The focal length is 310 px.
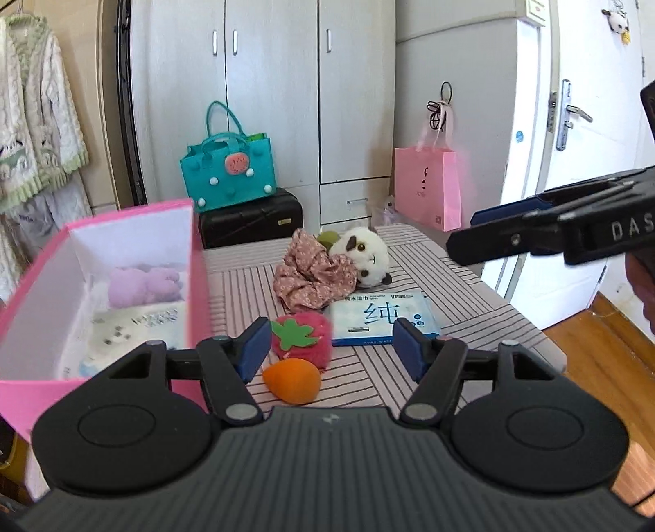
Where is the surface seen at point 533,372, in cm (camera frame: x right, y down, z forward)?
(6.1, 3.6, 7.1)

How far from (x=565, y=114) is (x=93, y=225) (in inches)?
43.36

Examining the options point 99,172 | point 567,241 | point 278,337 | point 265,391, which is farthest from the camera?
point 99,172

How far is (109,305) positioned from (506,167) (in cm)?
92.0

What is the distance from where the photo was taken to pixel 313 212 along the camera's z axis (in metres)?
1.313

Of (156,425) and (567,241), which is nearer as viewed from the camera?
(156,425)

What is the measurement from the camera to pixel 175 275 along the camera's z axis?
1.190ft

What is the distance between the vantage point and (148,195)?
1000mm

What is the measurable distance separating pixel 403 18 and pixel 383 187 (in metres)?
0.806

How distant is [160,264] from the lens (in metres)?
0.389

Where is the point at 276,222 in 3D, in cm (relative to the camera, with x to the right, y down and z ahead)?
(-18.0, -9.9, 101.8)

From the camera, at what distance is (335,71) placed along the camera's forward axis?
1.045 metres

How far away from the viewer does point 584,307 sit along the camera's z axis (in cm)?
120.4

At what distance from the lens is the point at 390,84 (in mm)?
1147

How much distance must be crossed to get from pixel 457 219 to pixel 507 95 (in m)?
0.437

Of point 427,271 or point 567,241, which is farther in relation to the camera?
point 427,271

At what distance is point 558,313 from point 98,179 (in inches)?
83.48

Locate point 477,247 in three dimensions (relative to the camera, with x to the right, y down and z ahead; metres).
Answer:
(0.071, -0.002, 0.135)

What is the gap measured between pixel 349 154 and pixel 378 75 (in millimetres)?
368

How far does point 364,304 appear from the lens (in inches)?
13.81

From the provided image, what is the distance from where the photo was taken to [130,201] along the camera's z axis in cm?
115.7

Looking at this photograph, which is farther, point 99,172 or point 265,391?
point 99,172

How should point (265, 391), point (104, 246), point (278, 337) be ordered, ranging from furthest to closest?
point (104, 246), point (278, 337), point (265, 391)
